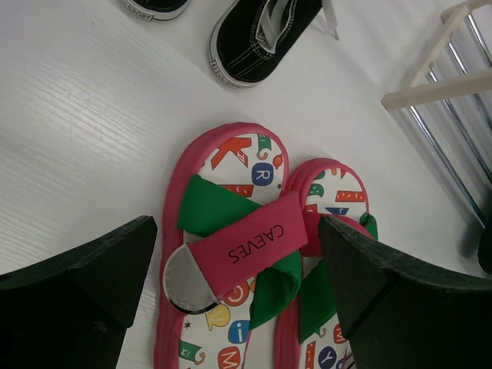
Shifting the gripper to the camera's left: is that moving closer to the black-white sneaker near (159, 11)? yes
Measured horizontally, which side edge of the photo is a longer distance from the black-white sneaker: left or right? right
